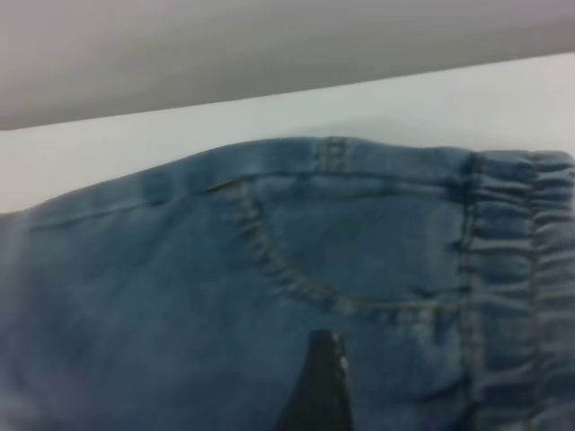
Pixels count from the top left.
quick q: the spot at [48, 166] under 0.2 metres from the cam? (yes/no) No
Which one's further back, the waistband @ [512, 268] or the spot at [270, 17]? The spot at [270, 17]
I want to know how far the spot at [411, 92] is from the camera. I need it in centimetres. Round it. 34 centimetres
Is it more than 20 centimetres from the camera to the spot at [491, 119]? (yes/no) Yes
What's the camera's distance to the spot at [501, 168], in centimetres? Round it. 29 centimetres
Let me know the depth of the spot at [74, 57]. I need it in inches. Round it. 17 inches
